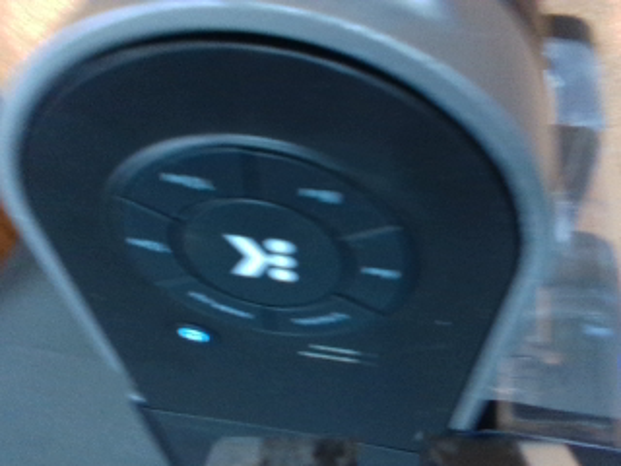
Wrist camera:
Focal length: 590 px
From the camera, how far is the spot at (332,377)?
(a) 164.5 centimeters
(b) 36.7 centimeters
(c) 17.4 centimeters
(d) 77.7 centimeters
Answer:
(c) 17.4 centimeters
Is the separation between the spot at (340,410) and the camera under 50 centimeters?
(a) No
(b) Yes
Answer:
(b) Yes
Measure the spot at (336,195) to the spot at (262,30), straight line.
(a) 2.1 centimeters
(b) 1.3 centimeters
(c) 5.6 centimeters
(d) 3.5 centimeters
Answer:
(d) 3.5 centimeters
